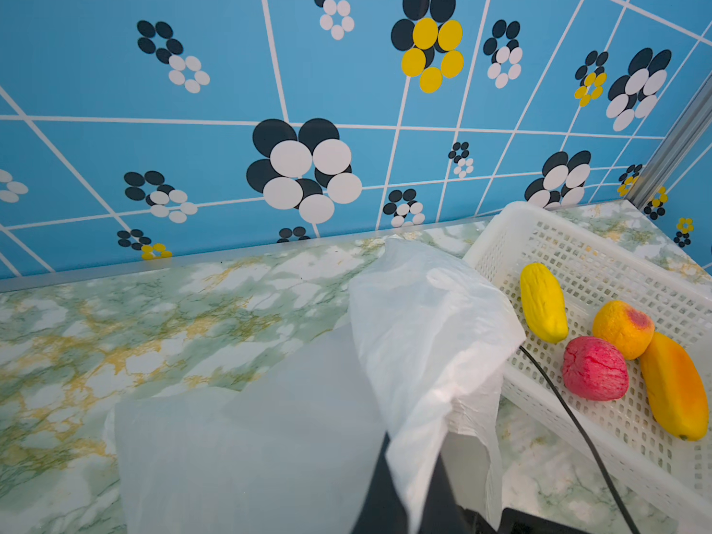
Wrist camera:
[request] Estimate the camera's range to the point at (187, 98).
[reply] 0.388 meters
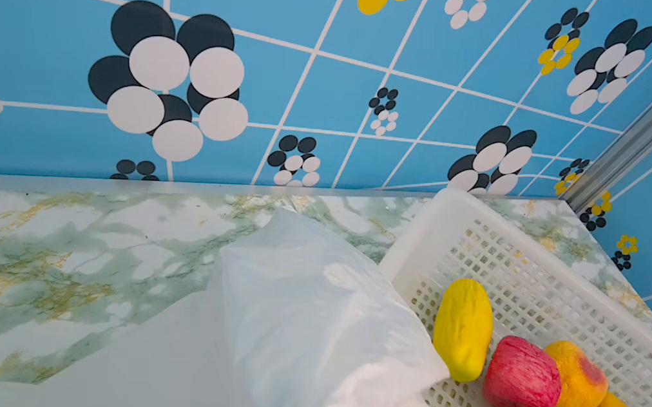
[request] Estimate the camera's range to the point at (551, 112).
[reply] 0.660 meters
